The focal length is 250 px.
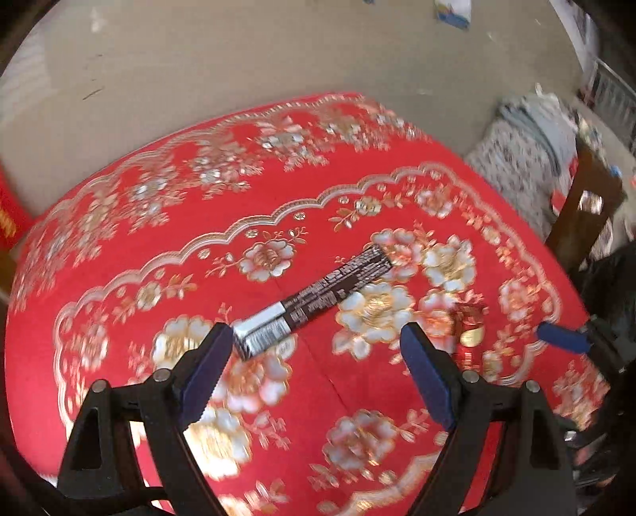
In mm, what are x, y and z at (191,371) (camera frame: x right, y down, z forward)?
(-44, 39, 73)

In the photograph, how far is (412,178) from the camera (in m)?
0.283

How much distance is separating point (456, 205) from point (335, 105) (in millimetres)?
310

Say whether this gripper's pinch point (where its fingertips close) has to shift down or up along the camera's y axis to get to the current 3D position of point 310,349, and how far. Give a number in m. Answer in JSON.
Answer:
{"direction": "down", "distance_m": 0.029}

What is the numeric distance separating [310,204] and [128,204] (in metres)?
0.249

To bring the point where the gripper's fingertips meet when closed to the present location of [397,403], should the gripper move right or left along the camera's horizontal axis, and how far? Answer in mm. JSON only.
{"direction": "right", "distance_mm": 60}

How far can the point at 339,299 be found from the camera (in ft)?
0.616

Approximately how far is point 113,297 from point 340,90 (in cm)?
58.0

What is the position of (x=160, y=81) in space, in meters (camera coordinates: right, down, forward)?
(-0.273, -0.318, 0.275)

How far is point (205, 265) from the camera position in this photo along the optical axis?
0.682 ft

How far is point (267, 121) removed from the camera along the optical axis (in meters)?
0.363

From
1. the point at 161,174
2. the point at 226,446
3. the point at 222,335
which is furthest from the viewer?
the point at 161,174

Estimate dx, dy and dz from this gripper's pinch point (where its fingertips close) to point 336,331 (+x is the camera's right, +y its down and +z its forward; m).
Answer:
(0.016, 0.018, 0.049)

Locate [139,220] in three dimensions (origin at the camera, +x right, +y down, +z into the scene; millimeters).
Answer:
(-213, -50, 238)

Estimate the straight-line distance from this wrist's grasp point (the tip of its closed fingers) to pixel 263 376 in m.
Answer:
0.066

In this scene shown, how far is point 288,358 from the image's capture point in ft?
0.549

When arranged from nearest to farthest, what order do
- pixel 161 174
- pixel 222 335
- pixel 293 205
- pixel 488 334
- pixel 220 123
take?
1. pixel 222 335
2. pixel 488 334
3. pixel 293 205
4. pixel 161 174
5. pixel 220 123

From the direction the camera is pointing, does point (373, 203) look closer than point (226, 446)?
No

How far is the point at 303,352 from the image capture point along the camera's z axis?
170mm

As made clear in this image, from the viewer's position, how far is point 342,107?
15.81 inches

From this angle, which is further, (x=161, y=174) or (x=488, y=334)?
(x=161, y=174)

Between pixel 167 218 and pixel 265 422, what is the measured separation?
232 mm

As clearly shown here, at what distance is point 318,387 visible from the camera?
0.156 metres

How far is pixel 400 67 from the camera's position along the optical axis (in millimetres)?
455

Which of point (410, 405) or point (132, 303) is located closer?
point (410, 405)

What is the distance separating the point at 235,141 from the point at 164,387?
0.355 m

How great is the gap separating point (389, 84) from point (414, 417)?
0.687 m
